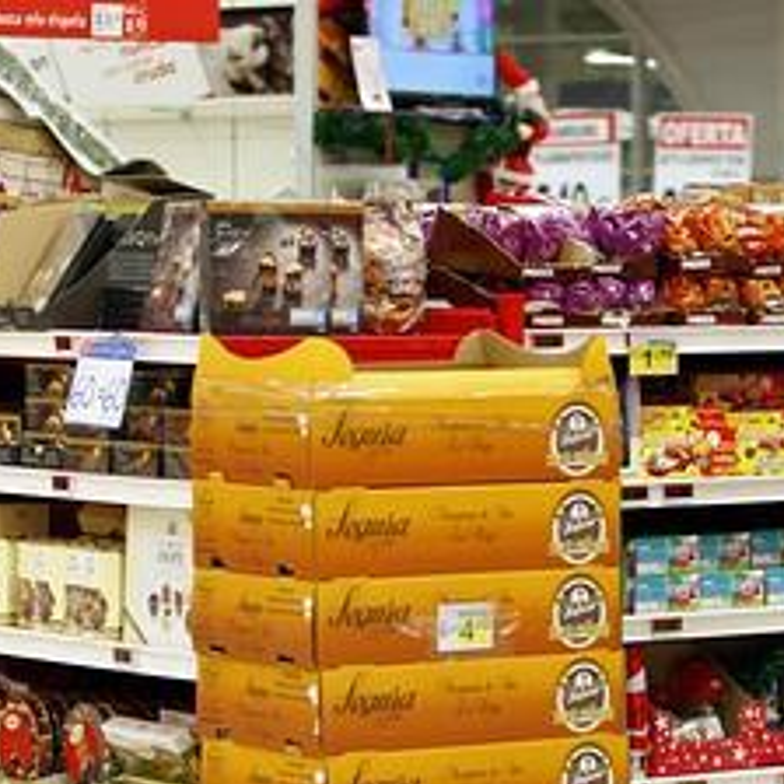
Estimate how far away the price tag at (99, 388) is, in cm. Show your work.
Endpoints: (110, 334), (90, 429)
True span ≈ 17.6 cm
Span in pixels = √((110 - 90)² + (429 - 334)²) = 97 px
Focal length ≈ 3170 px
Depth = focal length · true span / span in pixels = 3170 · 17.6 / 97 = 575.2 cm
